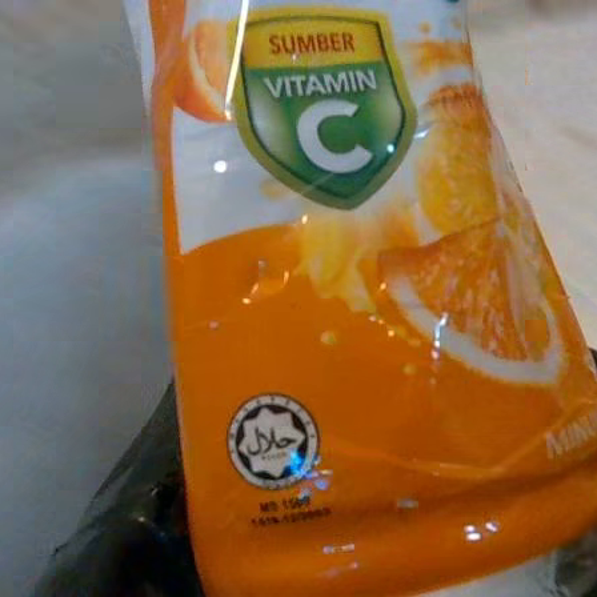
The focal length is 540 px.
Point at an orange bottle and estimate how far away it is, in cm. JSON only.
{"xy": [368, 307], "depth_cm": 5.9}
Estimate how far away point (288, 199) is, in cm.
6.1
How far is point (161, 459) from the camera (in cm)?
6.3
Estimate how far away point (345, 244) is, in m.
0.06
